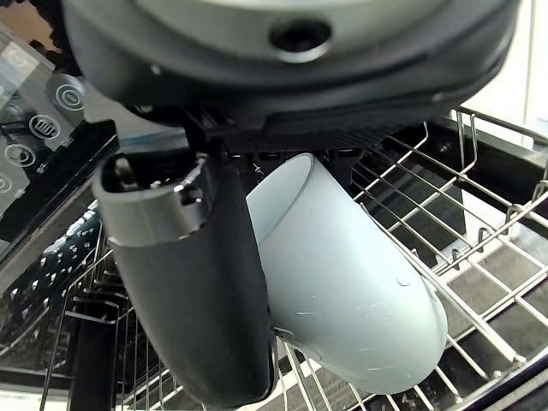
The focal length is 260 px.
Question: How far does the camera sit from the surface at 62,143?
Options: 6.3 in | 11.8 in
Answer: 6.3 in

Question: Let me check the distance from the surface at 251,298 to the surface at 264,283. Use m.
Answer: 0.009 m

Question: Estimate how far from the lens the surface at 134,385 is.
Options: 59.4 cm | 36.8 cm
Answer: 36.8 cm

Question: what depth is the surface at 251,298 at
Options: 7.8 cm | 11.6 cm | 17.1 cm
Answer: 7.8 cm

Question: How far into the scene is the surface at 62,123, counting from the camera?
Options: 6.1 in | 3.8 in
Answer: 6.1 in

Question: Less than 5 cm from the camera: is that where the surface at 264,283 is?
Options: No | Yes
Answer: No

